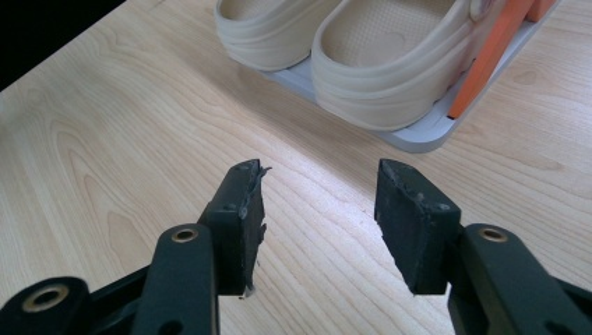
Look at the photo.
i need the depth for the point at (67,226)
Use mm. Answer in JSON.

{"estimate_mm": 256}

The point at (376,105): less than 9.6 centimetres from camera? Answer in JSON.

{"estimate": false}

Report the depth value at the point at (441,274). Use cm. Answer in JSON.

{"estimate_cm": 7.6}

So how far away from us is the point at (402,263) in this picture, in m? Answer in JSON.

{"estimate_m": 0.084}

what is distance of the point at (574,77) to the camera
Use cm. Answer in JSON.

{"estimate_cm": 20.6}

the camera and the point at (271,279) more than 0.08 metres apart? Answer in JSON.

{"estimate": true}

